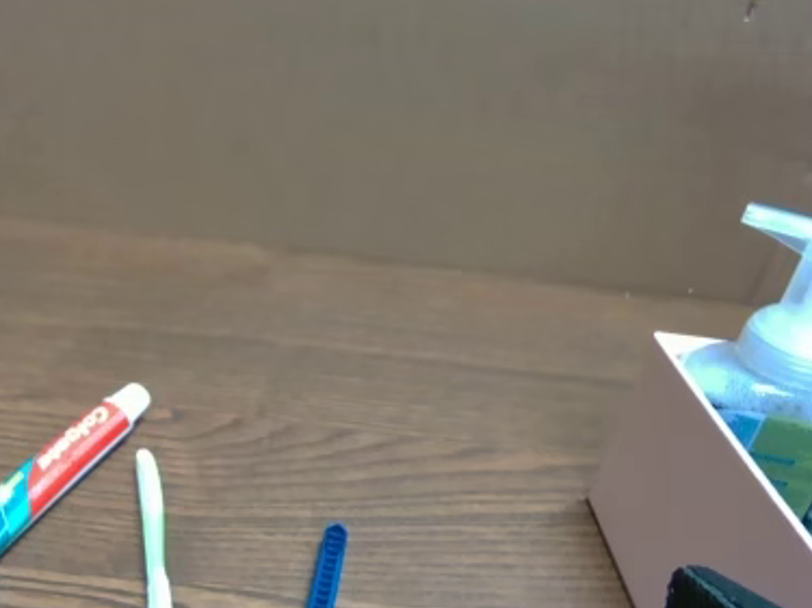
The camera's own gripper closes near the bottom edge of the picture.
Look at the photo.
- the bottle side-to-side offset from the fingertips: Right by 7.7 inches.
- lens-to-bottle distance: 11.2 inches.
